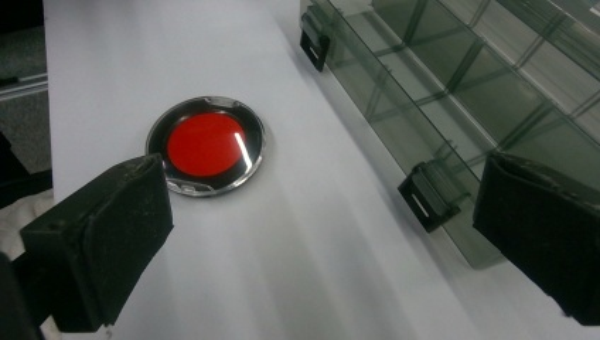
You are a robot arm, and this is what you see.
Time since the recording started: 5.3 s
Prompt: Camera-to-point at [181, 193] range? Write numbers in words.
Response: fifteen centimetres

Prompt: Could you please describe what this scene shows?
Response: A round object with a red centre, a dark ring and a shiny rim lies on a pale tabletop. To the right is a clear, greyish compartment box with dark latches on its side. Two black gripper fingers reach in from the left and right edges of the view.

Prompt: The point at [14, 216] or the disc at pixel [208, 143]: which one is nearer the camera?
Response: the disc at pixel [208, 143]

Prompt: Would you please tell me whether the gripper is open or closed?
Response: It is open.

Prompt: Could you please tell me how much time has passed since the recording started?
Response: 5.3 seconds have passed since the recording started.

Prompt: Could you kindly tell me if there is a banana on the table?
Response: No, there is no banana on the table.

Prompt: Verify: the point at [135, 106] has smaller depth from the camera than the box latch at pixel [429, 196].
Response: no

